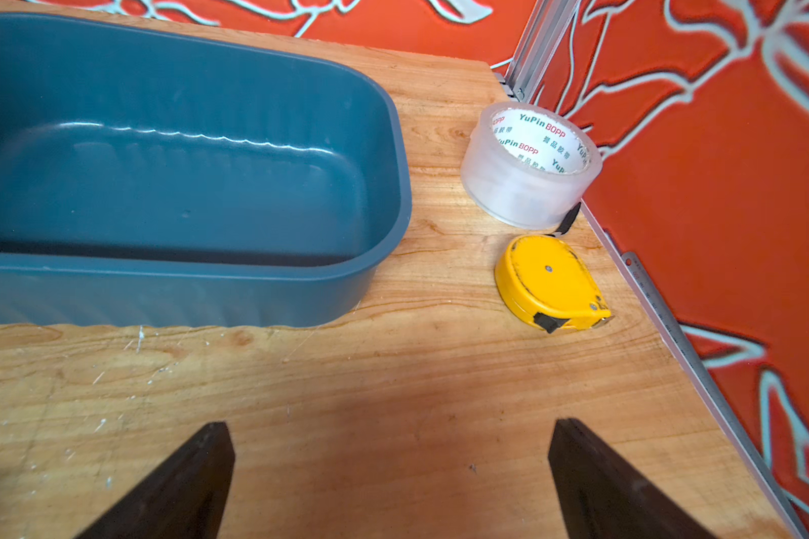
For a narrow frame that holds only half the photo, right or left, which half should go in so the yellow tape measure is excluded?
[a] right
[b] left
b
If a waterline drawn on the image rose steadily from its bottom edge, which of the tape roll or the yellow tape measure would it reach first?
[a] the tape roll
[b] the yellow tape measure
b
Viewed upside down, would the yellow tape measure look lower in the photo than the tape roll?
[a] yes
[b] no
b
